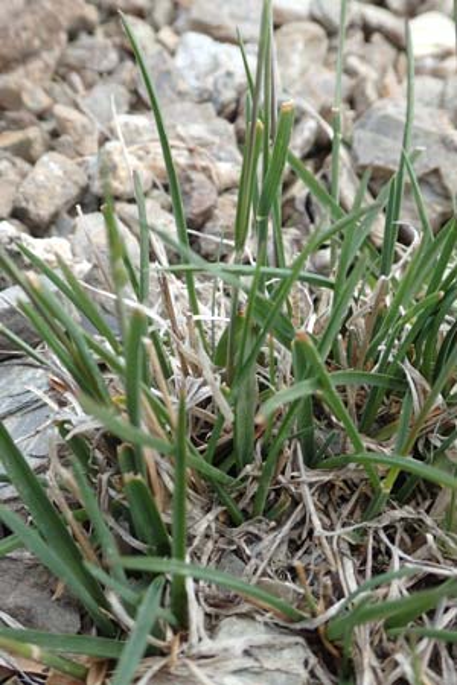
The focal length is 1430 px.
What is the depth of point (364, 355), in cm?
36.8
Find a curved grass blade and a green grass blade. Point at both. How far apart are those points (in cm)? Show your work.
Curved grass blade: pixel (217, 580), depth ≈ 30.0 cm
Green grass blade: pixel (180, 516), depth ≈ 30.1 cm
Gap across the image ≈ 1.5 cm
Depth gap = 30.1 - 30.0 = 0.1 cm
Distance = √(gap across the image² + depth gap²) = √(1.5² + 0.1²) = 1.5 cm
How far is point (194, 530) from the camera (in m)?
0.338
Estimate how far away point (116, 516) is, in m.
0.345
